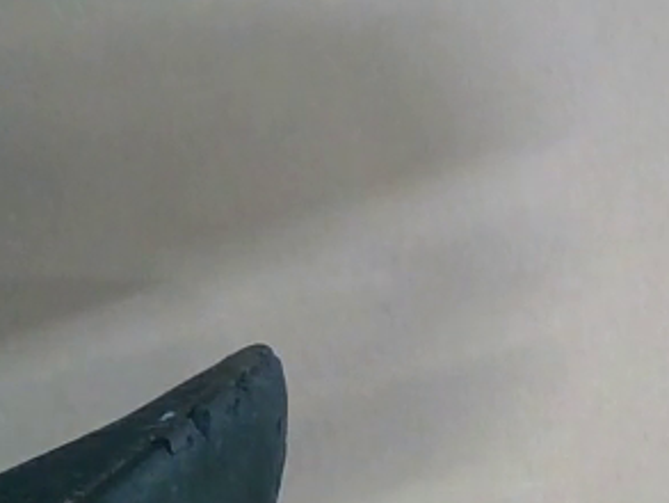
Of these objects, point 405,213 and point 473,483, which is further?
point 473,483

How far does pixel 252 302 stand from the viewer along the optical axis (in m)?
0.186

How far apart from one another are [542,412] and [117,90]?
113 mm

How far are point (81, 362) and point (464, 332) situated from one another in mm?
72

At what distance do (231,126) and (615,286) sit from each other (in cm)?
9.1

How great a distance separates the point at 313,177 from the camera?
0.588 feet

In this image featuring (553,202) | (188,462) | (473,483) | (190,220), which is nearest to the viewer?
(188,462)

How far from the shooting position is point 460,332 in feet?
0.662

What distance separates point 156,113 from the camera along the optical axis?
0.548ft

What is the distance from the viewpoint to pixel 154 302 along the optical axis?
0.591ft

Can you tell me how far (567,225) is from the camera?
7.86 inches

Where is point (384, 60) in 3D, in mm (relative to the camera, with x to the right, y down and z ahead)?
(9, -33, 175)

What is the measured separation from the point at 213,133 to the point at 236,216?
0.050 ft

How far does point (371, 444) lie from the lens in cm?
20.6

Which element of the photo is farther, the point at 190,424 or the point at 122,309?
the point at 122,309

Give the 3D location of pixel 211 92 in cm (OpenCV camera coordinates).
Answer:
(-1.9, -2.6, 16.8)

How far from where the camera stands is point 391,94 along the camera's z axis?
177 millimetres

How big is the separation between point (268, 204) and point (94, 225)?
28mm

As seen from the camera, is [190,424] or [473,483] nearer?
[190,424]

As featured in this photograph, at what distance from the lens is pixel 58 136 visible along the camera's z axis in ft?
0.539

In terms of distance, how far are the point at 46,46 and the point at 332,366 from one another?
7.7 cm

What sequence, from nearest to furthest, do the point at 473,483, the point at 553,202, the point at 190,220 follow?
the point at 190,220 < the point at 553,202 < the point at 473,483

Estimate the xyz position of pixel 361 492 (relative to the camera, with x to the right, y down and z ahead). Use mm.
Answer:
(6, 50, 210)
